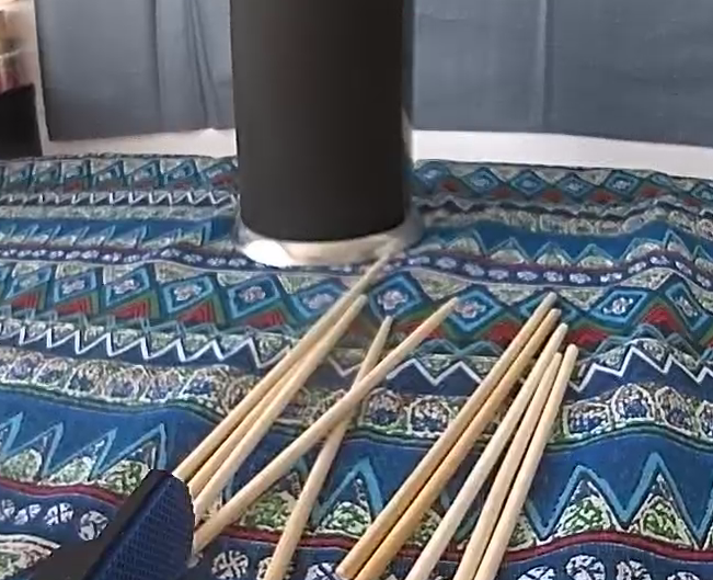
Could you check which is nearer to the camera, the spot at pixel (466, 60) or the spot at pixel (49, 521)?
The spot at pixel (49, 521)
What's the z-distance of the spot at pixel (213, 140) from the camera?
0.703 m
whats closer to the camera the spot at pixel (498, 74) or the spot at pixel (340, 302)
The spot at pixel (340, 302)
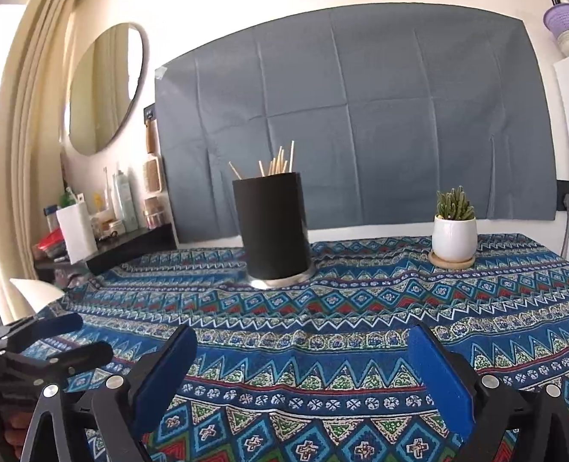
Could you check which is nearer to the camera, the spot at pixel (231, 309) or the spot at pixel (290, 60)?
The spot at pixel (231, 309)
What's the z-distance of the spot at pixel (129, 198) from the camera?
0.826 m
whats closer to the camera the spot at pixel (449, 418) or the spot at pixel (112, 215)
The spot at pixel (449, 418)
